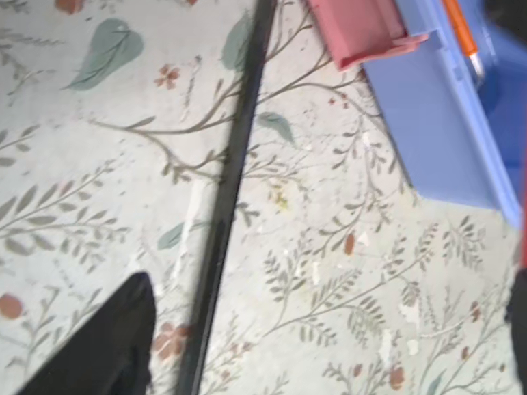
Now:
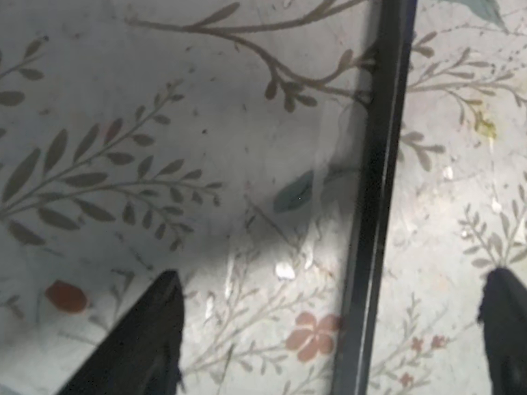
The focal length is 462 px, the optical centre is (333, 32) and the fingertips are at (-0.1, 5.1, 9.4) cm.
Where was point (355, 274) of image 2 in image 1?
[203, 294]
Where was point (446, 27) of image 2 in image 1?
[264, 142]
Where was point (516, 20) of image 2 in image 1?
[300, 141]
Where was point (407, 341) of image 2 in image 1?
[228, 345]
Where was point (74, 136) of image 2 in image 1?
[41, 190]
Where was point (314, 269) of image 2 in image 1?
[176, 291]
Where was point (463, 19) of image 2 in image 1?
[273, 138]
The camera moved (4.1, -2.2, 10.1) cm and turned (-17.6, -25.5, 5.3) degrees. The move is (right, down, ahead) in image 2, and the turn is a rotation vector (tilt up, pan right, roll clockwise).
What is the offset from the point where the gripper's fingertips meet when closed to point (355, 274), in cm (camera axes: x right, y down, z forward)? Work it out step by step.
Match in image 1: (203, 294)
Lens distortion: small
Corrected for the turn = (203, 294) rotated by (17.6, 25.5, -5.3) degrees = (432, 127)
Parallax in y = 127 - 274 = -147 px
Pixels from centre = 127 - 32 = 95 px
Depth = (focal length * move down - pixels from centre * move ahead) / parallax = (462 * (-2.2) - 95 * 10.1) / (-147) = (-1016.4 - 959.5) / (-147) = -1975.9 / (-147) = 13.4 cm
Right of the camera ~ 0.6 cm
Down from the camera ~ 6.6 cm
Offset = (right, down, depth) - fingertips = (0.6, 6.6, 13.4) - (-0.1, 5.1, 9.4) = (0.7, 1.5, 4.0) cm
Between the fingers? no
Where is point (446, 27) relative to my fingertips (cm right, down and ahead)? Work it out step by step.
Match in image 1: (264, 142)
Lens distortion: small, but non-square pixels can throw off triangulation
Depth ~ 12.9 cm
Right of the camera = (x - centre x) * depth / focal length = (446 - 333) * 12.9 / 462 = 3.2 cm
Down from the camera = (y - centre y) * depth / focal length = (27 - 32) * 12.9 / 462 = -0.1 cm
Offset = (right, down, depth) - fingertips = (3.2, -0.1, 12.9) - (-0.1, 5.1, 9.4) = (3.3, -5.2, 3.5) cm
Between the fingers? no
